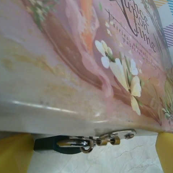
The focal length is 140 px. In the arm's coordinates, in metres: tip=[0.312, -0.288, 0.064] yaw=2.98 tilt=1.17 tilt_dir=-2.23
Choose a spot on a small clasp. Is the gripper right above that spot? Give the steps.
Small clasp: pixel (115, 138)
Spot straight below the gripper: (95, 140)
Gap right in the picture ≈ -0.012 m (measured in the arm's xy plane; from this camera angle, the point appears right of the landing spot)
Gap up in the picture ≈ -0.002 m
Picture right, in the arm's axes = (cos(yaw), sin(yaw)) = (cos(2.98), sin(2.98)) = (-0.987, 0.161)
Picture up, in the arm's axes = (-sin(yaw), cos(yaw)) = (-0.161, -0.987)
Move = gap right × picture right + gap up × picture up = -0.012 × (-0.987, 0.161) + (-0.002) × (-0.161, -0.987) = (0.012, 0.000) m
Goal = tip + move = (0.312, -0.288) + (0.012, 0.000) = (0.324, -0.288) m
Distance to move = √(0.012² + 0.000²) = 0.012 m
Lined up (within 0.02 m)? 0.012 < 0.02, so yes
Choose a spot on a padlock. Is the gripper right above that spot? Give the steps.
Padlock: pixel (54, 144)
Spot straight below the gripper: (95, 140)
Gap right in the picture ≈ -0.017 m
Gap up in the picture ≈ -0.003 m
Picture right, in the arm's axes = (cos(yaw), sin(yaw)) = (cos(2.98), sin(2.98)) = (-0.987, 0.161)
Picture up, in the arm's axes = (-sin(yaw), cos(yaw)) = (-0.161, -0.987)
Move = gap right × picture right + gap up × picture up = -0.017 × (-0.987, 0.161) + (-0.003) × (-0.161, -0.987) = (0.017, 0.000) m
Goal = tip + move = (0.312, -0.288) + (0.017, 0.000) = (0.329, -0.288) m
Distance to move = √(0.017² + 0.000²) = 0.017 m
Lined up (within 0.02 m)? 0.017 < 0.02, so yes
